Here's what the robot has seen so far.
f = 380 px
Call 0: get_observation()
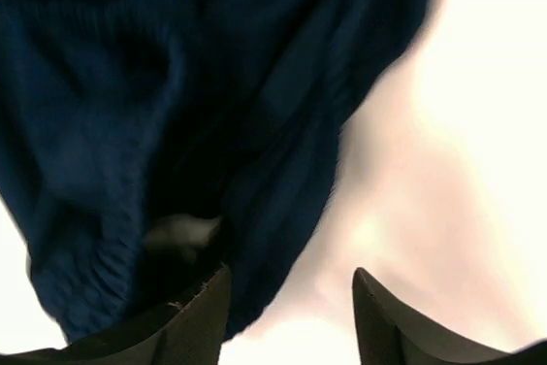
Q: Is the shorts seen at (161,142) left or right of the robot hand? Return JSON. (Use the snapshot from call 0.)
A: {"result": "left"}
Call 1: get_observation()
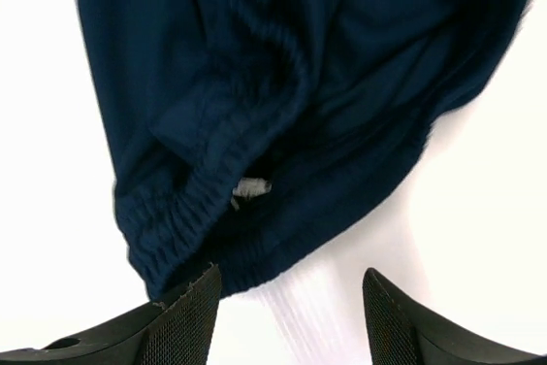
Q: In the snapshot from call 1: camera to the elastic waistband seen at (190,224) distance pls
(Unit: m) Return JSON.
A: {"result_m": 0.185}
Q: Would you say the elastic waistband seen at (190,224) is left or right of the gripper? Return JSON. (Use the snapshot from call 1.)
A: {"result": "left"}
